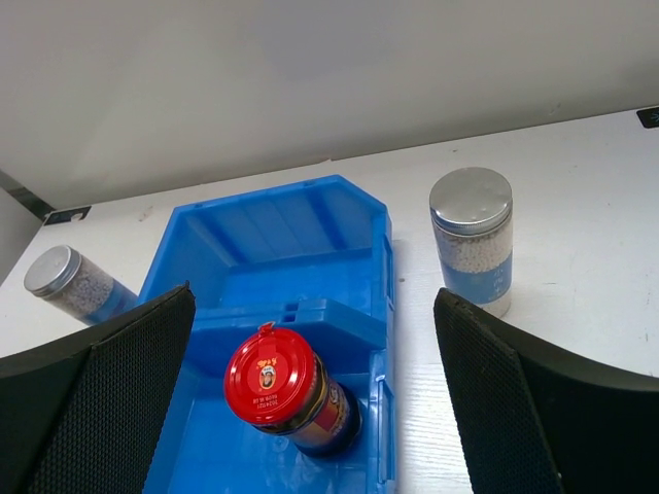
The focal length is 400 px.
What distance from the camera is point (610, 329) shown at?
0.34 meters

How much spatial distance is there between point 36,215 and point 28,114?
0.27m

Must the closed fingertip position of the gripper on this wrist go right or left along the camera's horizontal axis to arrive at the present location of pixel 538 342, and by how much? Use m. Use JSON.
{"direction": "right", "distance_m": 0.056}

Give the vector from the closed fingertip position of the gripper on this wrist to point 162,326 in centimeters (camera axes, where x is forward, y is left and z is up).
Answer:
(-2.6, 4.5, -0.6)

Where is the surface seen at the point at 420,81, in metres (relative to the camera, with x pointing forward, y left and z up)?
(0.508, -0.115, 0.217)

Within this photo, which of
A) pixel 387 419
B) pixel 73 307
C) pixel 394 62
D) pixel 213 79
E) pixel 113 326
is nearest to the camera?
pixel 113 326

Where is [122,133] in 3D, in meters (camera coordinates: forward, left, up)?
(0.636, 0.330, 0.191)

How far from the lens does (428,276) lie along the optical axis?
43.3cm

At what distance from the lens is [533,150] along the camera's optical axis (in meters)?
0.49

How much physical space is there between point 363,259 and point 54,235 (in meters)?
0.62

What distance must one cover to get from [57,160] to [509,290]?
2.473ft

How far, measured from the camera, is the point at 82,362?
0.08 metres

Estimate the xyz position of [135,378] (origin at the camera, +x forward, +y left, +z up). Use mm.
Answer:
(107, 52, -33)

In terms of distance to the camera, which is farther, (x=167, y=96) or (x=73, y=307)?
(x=167, y=96)

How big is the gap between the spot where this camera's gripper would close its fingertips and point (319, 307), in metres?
0.17

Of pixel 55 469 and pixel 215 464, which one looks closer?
pixel 55 469

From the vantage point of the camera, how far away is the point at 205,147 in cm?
64.2

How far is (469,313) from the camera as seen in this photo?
117mm

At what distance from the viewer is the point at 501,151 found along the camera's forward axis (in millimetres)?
503

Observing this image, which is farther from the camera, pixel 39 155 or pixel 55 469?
pixel 39 155

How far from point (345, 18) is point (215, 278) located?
34.2cm

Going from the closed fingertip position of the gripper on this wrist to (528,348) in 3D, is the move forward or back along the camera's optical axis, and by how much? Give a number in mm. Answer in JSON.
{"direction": "back", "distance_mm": 59}

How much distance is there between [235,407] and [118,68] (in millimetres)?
502

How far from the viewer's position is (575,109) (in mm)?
511

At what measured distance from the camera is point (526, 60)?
0.47 m

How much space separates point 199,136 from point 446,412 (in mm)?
520

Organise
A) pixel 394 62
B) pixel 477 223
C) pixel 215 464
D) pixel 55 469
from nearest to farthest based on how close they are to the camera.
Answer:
1. pixel 55 469
2. pixel 477 223
3. pixel 215 464
4. pixel 394 62
